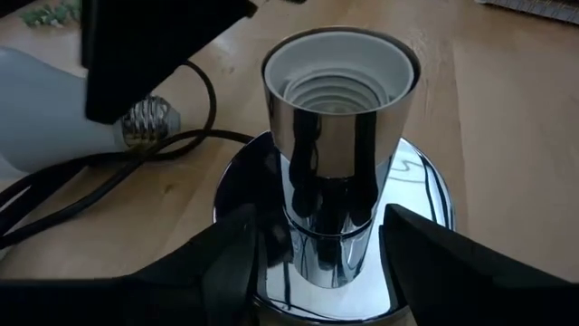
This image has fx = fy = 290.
**Question:** What is the projected distance from the fingertips to the bulb along the approach direction? Roughly is fine. Use a full sentence.
**Answer:** Moving straight along its axis, the tool tip reaches the level of the bulb after 4 cm.

**Question:** Sideways move to line up with the bulb, please. Roughly is fine. Use a full sentence.
**Answer:** The side-to-side move that centers the gripper on the bulb is 13 cm to the left.

